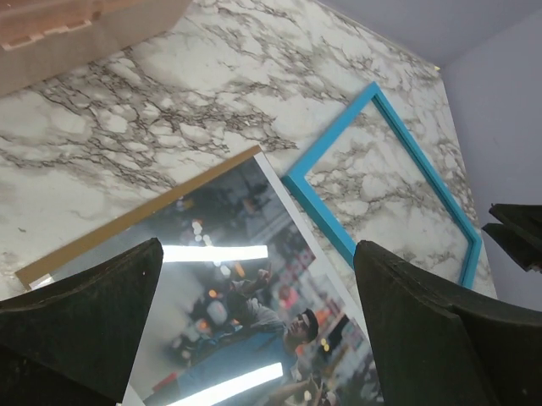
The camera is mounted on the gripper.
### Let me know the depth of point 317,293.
approx. 44.9 centimeters

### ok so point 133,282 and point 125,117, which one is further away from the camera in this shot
point 125,117

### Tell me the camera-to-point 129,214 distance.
approx. 33.8 centimeters

